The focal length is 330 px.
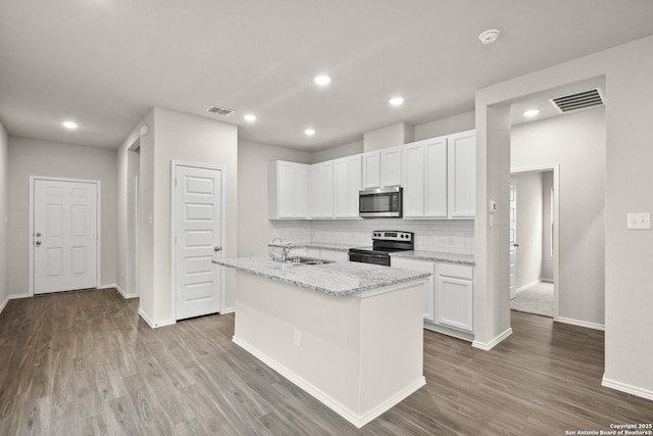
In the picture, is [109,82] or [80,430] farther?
[109,82]

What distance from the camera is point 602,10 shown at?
219 centimetres

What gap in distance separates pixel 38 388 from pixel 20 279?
426 cm

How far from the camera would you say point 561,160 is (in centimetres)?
437

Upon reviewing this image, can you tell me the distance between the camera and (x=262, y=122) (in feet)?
15.6

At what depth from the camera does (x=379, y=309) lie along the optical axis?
2.31 metres

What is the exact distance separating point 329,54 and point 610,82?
2.30 meters

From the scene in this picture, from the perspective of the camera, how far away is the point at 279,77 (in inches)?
129

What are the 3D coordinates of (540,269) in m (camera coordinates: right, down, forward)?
(4.62, 1.10, 7.08)

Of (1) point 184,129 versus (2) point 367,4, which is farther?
(1) point 184,129

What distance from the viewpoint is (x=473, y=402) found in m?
2.42

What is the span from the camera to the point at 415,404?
239 cm

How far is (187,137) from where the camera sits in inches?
172

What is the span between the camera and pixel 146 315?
14.4ft

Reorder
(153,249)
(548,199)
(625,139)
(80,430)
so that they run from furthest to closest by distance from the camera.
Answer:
(548,199)
(153,249)
(625,139)
(80,430)

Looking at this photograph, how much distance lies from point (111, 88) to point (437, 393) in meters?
4.31

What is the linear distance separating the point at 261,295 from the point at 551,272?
6753 mm

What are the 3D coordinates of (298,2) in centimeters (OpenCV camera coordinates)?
(-18, -140, 214)

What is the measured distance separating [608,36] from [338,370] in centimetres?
320

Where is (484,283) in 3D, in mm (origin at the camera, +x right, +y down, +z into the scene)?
(1665, 690, 3463)

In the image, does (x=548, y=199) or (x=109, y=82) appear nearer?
(x=109, y=82)

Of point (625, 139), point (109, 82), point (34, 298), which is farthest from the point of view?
point (34, 298)

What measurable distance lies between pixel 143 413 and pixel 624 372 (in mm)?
3638
